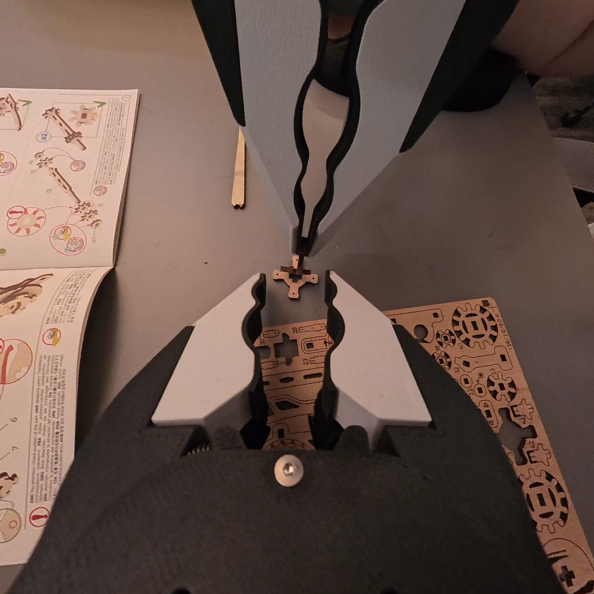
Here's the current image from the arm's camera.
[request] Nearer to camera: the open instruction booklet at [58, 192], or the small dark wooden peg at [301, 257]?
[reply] the small dark wooden peg
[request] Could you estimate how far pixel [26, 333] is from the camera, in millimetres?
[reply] The camera is 129 millimetres from pixel [26, 333].
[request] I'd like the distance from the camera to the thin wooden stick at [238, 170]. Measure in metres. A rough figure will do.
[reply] It's roughly 0.18 metres from the lens.
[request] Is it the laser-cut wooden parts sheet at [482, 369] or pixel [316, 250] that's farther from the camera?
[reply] The laser-cut wooden parts sheet at [482, 369], I'd say.
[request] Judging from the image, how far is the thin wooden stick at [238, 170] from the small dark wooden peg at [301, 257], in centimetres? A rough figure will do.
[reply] 10 centimetres
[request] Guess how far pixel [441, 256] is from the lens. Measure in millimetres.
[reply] Around 178 millimetres.
